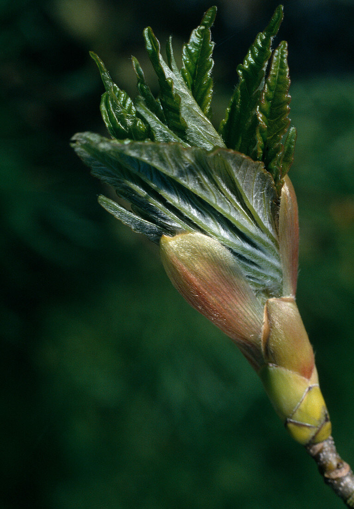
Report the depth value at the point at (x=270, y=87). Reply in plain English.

The point at (x=270, y=87) lies at roughly 3.6 inches from the camera.

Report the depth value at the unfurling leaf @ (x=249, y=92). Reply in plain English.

The unfurling leaf @ (x=249, y=92) lies at roughly 3.8 inches from the camera.

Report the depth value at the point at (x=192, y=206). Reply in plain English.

The point at (x=192, y=206) lies at roughly 3.9 inches from the camera.

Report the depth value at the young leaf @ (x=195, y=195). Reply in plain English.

The young leaf @ (x=195, y=195) lies at roughly 3.8 inches from the camera.

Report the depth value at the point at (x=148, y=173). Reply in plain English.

The point at (x=148, y=173) lies at roughly 3.7 inches from the camera.

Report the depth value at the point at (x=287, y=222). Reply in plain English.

The point at (x=287, y=222) lies at roughly 4.0 inches from the camera.

